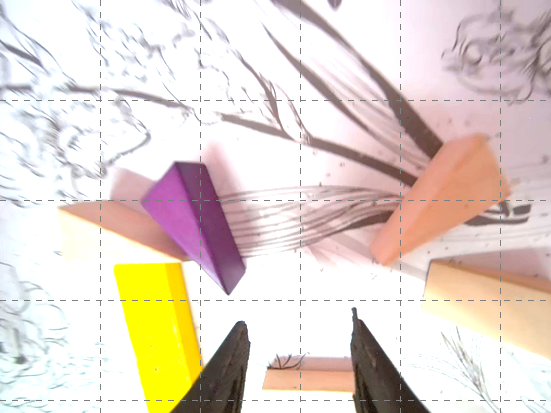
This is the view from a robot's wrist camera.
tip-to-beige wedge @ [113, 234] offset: 0.088 meters left, 0.026 meters up, 0.028 meters forward
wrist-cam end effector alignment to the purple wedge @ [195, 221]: 0.048 meters left, 0.033 meters up
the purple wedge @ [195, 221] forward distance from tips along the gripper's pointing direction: 0.028 meters
